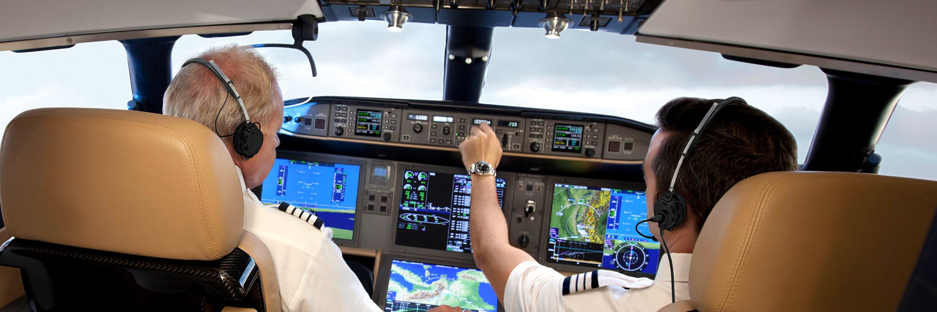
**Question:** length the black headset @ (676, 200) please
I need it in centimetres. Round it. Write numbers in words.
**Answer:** twenty-seven centimetres

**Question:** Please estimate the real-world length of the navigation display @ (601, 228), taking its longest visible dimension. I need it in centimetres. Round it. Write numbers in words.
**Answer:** thirty-one centimetres

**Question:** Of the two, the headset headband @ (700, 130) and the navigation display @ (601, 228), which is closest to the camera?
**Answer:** the headset headband

